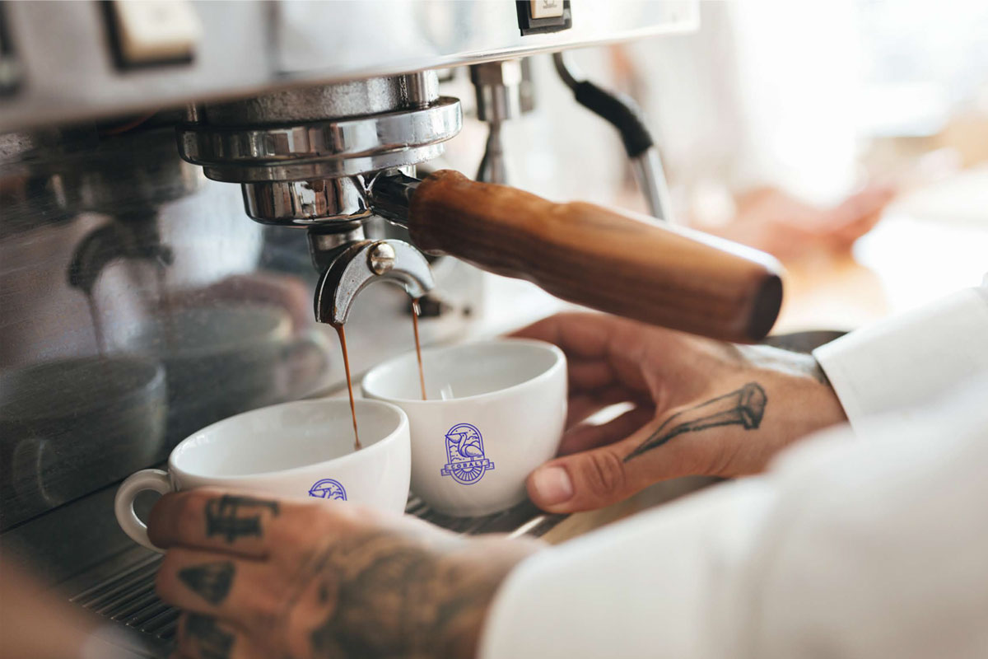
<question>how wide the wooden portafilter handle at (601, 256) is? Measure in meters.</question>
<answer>0.029 m</answer>
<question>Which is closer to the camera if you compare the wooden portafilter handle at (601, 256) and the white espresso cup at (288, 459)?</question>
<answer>the wooden portafilter handle</answer>
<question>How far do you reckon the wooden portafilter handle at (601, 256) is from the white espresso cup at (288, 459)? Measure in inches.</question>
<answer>8.1 in</answer>
